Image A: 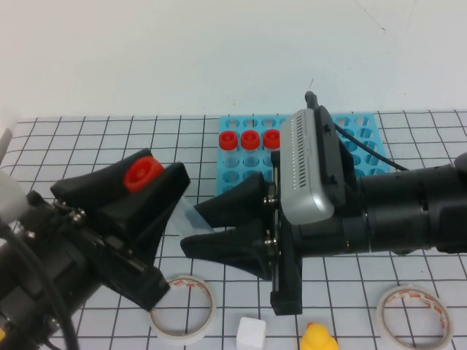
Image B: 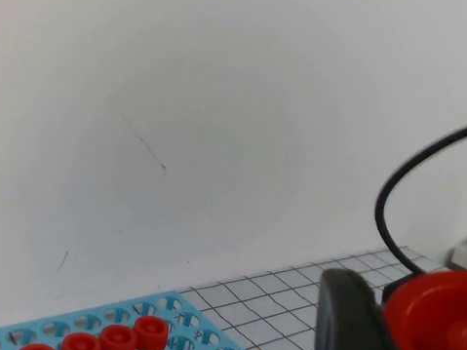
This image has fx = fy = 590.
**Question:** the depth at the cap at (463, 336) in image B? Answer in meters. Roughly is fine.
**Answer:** 0.11

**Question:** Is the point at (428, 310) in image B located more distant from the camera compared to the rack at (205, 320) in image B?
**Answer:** No.

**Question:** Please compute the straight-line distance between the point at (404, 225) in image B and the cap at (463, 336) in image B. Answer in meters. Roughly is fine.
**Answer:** 0.98

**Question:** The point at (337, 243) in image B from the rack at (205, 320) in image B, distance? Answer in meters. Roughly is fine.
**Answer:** 0.39

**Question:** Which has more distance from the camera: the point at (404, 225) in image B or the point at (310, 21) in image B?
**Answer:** point at (404, 225) in image B

